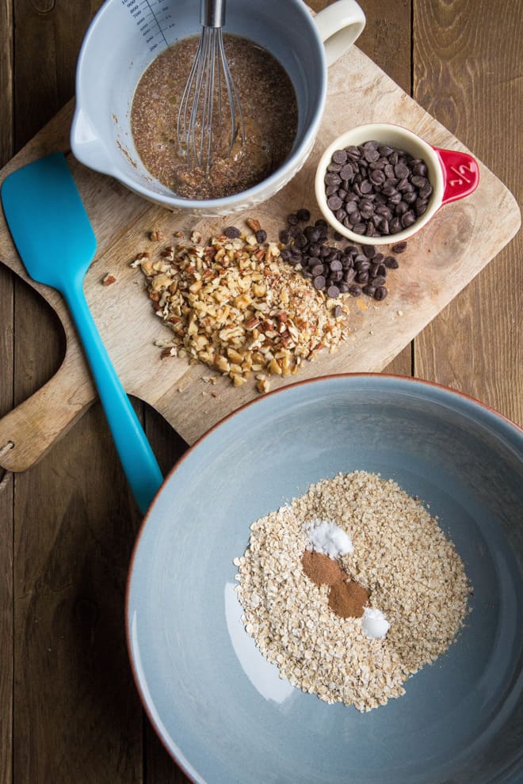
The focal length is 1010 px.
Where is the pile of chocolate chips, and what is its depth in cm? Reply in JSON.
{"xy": [335, 260], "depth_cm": 65.0}
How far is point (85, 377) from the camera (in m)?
0.663
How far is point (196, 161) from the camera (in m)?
0.632
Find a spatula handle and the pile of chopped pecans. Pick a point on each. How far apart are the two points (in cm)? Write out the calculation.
Spatula handle: pixel (116, 405), depth: about 65.1 cm
Pile of chopped pecans: pixel (239, 307), depth: about 64.2 cm
Offset across the image: about 10.1 cm
Depth offset = 65.1 - 64.2 = 0.9 cm
Straight-line distance = sqrt(offset across the image^2 + depth offset^2) = sqrt(10.1^2 + 0.9^2) = 10.1 cm
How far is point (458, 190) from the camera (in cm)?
64.0
